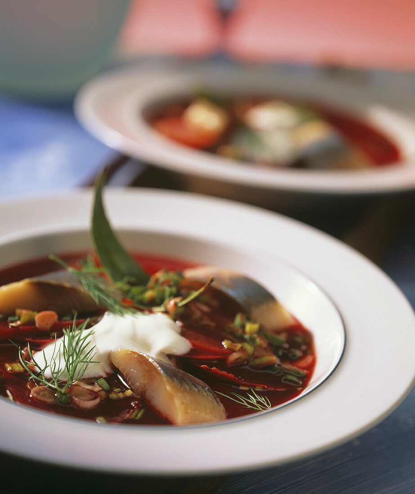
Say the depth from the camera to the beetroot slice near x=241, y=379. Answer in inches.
approximately 14.0 inches
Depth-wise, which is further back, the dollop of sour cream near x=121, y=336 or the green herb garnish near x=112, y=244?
the green herb garnish
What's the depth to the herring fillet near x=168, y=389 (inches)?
approximately 12.9 inches
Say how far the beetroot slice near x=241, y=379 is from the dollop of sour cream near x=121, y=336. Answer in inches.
approximately 1.9 inches
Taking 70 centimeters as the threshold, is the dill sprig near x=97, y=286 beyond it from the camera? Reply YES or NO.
NO
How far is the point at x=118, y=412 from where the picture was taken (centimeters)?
approximately 32.6 centimeters
